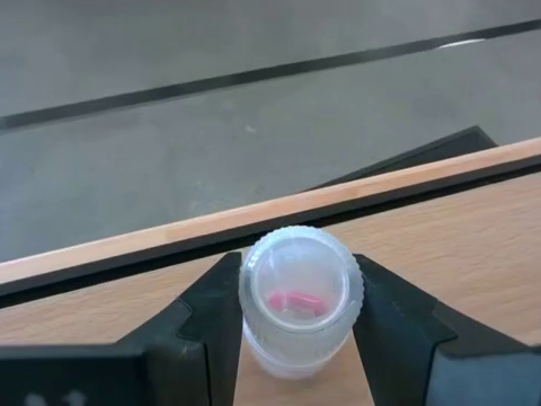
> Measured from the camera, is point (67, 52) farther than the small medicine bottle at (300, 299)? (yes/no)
yes
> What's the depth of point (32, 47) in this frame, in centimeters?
163.3 cm
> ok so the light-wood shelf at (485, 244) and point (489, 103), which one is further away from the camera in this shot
point (489, 103)
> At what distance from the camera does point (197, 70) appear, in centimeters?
160.9 cm
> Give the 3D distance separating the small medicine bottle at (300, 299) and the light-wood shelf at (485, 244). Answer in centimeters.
12.4 cm
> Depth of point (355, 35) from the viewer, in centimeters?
181.4 cm
